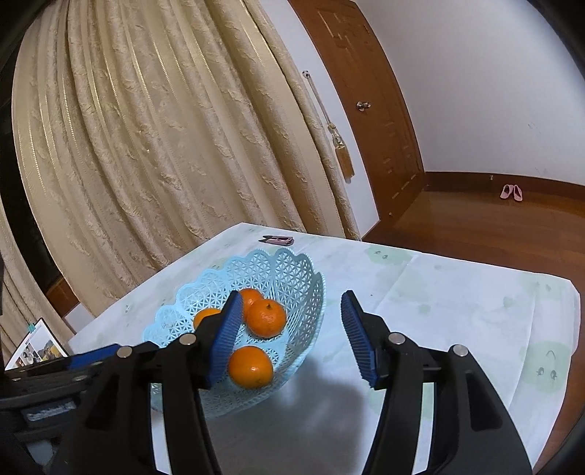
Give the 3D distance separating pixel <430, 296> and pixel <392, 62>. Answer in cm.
236 cm
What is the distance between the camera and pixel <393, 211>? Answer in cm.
165 cm
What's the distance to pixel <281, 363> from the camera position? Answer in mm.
180 mm
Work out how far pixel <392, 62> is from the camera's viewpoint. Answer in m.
1.50 m
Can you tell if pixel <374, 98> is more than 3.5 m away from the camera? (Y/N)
N
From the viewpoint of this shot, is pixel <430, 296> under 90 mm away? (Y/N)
N
